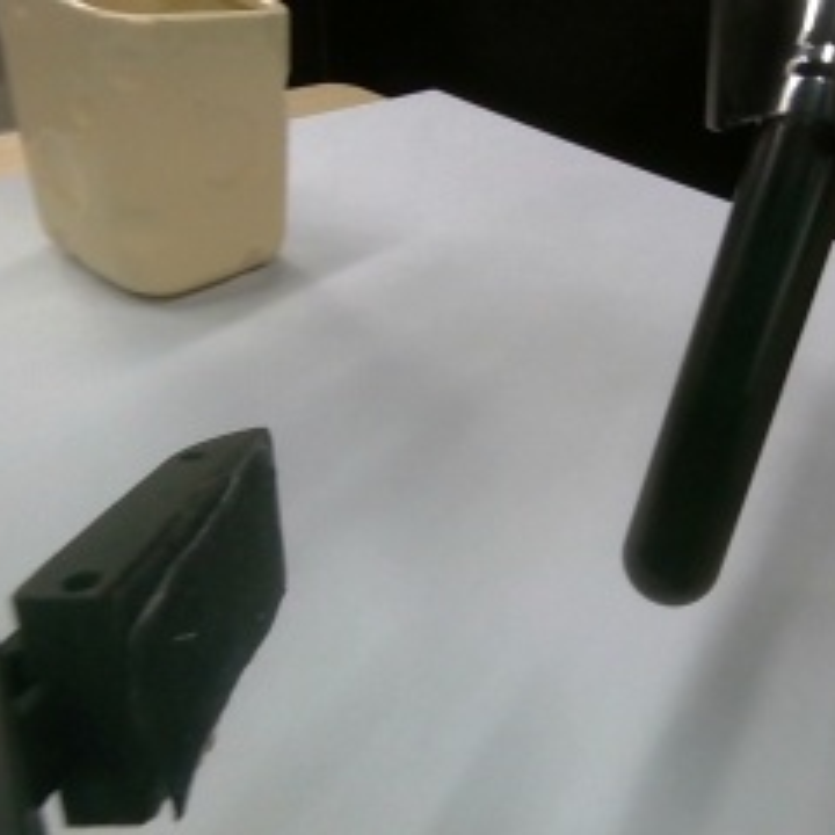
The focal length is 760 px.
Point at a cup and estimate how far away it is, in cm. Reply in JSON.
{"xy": [147, 78], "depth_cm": 25.3}
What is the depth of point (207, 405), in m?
0.265
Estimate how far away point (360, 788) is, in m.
0.173
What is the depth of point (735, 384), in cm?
11.6
